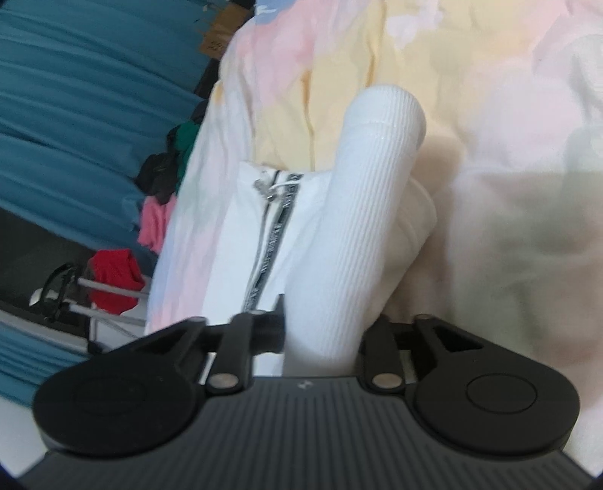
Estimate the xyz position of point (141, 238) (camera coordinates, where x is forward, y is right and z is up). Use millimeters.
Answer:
(1173, -793, 0)

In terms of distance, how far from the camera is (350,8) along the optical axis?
0.658ft

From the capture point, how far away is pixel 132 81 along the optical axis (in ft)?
3.595

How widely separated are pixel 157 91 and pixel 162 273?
1.267 meters

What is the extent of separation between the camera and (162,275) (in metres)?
0.417

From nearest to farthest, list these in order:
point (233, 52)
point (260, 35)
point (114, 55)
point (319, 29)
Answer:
point (319, 29), point (260, 35), point (233, 52), point (114, 55)

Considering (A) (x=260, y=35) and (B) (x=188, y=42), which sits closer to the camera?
(A) (x=260, y=35)

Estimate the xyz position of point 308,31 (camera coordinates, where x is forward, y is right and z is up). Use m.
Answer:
(0.249, 0.001, 0.228)

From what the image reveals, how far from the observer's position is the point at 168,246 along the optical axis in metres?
0.424

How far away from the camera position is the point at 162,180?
107.6 cm

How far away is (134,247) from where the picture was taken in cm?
116.9

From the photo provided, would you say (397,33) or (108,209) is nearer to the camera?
(397,33)

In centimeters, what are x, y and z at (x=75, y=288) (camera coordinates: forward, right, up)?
(91.7, -103.5, -22.4)

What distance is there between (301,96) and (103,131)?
1.447m

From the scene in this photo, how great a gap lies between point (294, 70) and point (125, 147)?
1.378 metres

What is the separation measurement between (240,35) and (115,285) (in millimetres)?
1175

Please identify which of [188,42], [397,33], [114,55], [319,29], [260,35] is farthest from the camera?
[188,42]

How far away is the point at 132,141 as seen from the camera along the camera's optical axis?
120.7 centimetres

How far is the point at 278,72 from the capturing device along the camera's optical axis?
0.875 feet

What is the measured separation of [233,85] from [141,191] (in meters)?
1.171

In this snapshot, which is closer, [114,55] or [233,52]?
[233,52]

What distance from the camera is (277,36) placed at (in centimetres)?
29.7

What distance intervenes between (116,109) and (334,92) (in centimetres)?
148.2
